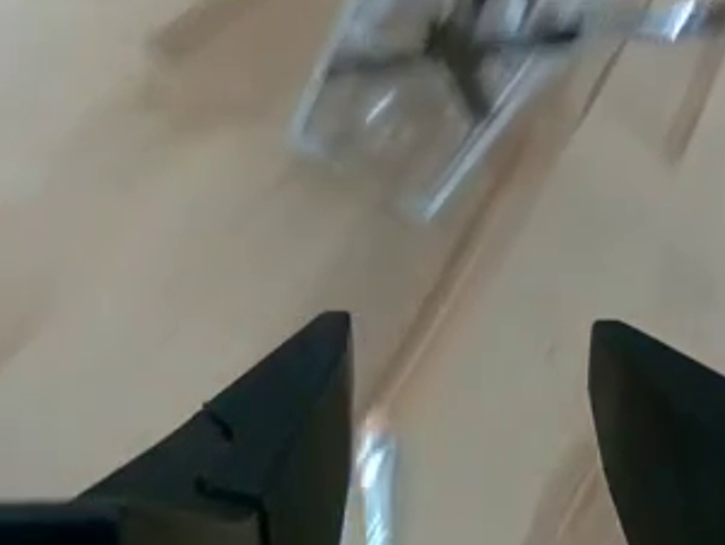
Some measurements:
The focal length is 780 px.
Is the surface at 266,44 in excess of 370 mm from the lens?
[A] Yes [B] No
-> [B] No
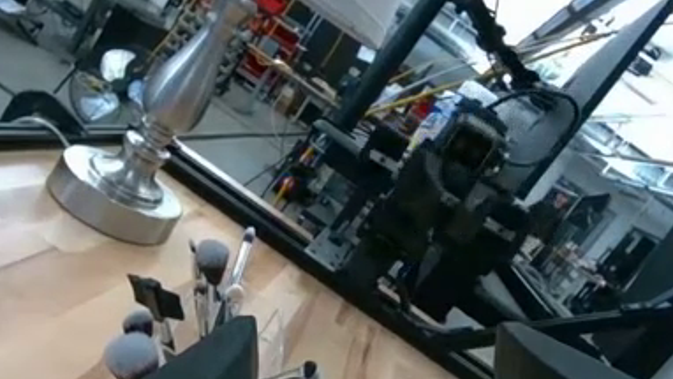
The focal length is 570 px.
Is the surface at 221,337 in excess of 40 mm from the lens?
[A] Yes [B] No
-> [A] Yes
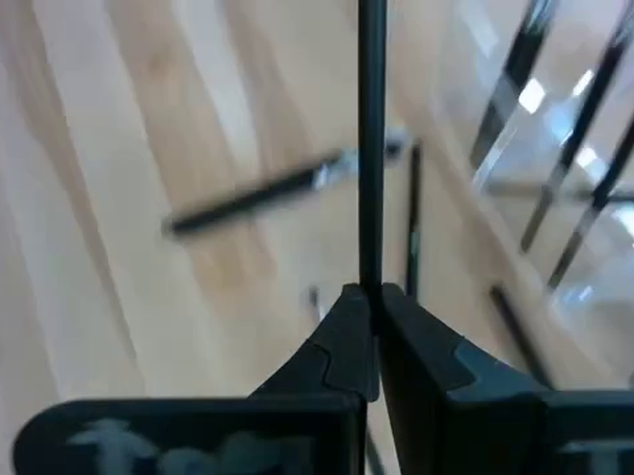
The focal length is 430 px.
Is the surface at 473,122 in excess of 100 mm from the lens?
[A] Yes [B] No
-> [A] Yes
